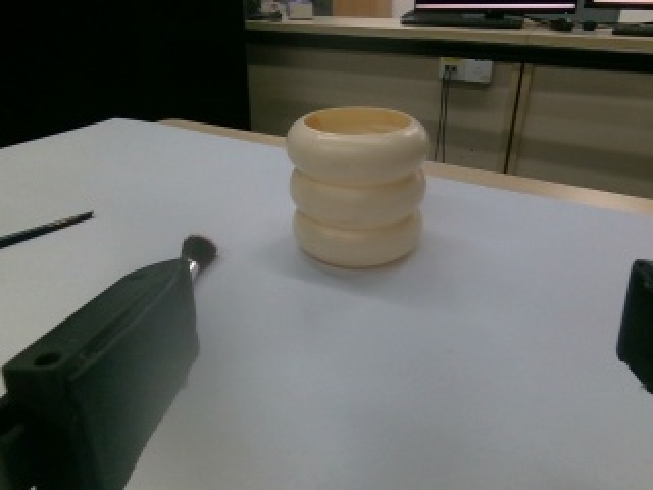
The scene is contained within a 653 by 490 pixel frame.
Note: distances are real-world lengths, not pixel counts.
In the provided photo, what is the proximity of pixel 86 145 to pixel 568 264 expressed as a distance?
0.59 meters

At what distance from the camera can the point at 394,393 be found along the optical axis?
0.23 metres

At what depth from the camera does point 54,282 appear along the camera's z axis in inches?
12.94

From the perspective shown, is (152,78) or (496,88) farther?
(496,88)

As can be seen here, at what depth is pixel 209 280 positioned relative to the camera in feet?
1.06

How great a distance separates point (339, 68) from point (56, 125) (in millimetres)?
975

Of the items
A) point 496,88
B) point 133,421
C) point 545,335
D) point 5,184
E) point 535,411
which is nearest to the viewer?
point 133,421

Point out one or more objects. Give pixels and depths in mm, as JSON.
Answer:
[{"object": "thin dark paintbrush", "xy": [13, 239], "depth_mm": 385}, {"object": "cream ribbed holder", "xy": [358, 186], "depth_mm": 294}]

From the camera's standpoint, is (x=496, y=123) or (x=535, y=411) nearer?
(x=535, y=411)

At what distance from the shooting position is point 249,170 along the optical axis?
51.6 cm

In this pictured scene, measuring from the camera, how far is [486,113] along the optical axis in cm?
146.9

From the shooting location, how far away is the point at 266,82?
1807 millimetres

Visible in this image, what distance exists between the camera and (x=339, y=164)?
0.935ft

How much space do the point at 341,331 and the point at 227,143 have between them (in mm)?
406

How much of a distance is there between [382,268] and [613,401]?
169 millimetres

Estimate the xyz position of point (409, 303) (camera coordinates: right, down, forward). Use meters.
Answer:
(0.055, 0.039, 0.290)

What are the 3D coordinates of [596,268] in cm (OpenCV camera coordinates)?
(20.4, 1.8, 31.5)

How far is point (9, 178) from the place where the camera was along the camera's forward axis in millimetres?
509
